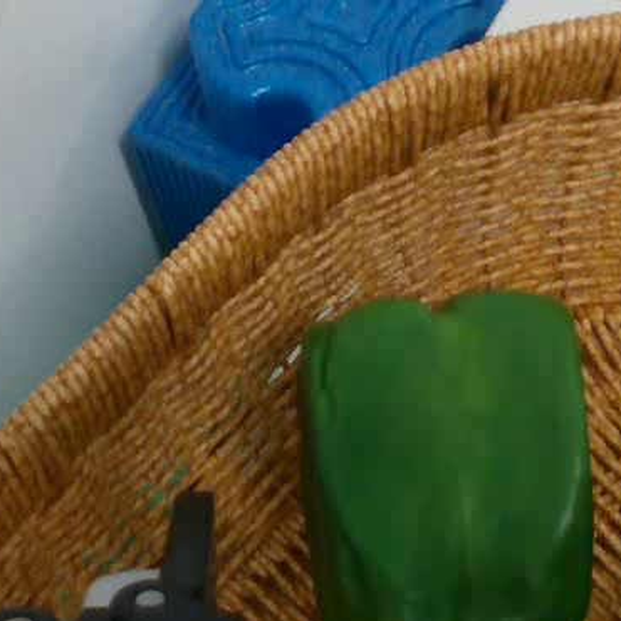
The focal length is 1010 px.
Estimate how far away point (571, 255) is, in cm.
28.0
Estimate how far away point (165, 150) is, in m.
0.452
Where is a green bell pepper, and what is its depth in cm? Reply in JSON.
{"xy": [447, 480], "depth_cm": 20.7}
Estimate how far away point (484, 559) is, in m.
0.204
